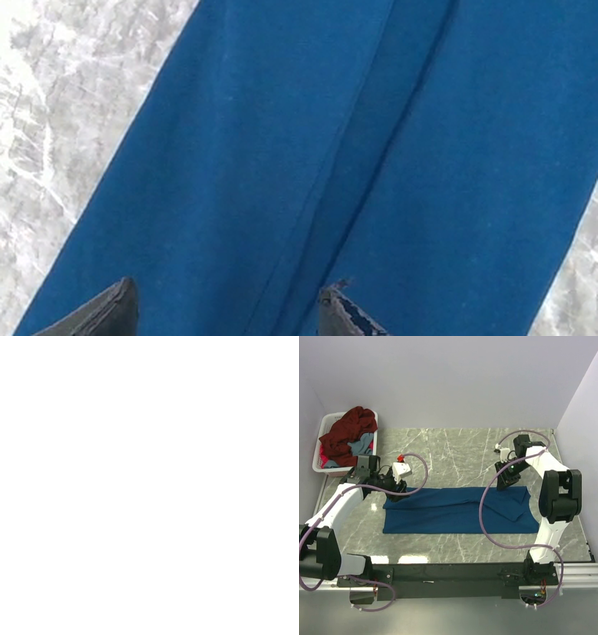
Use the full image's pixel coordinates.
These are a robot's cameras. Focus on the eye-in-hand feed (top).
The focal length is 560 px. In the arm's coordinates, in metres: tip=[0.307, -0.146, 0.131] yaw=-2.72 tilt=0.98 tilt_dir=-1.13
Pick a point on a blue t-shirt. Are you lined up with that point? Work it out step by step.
Blue t-shirt: at (409, 101)
Going straight down, the gripper lands at: (244, 296)
Gap right in the image ~ 0.078 m
Gap up in the image ~ 0.094 m
Image right, in the arm's axes = (cos(yaw), sin(yaw)) = (cos(-2.72), sin(-2.72)) = (-0.912, -0.409)
Image up, in the arm's axes = (-sin(yaw), cos(yaw)) = (0.409, -0.912)
Move = gap right * image right + gap up * image up = 0.078 * (-0.912, -0.409) + 0.094 * (0.409, -0.912) = (-0.033, -0.118) m
Target = tip + move = (0.307, -0.146) + (-0.033, -0.118) = (0.274, -0.264) m
Distance to move = sqrt((-0.033)**2 + (-0.118)**2) = 0.123 m
Lined up (within 0.02 m)? 0.123 >= 0.02, so no
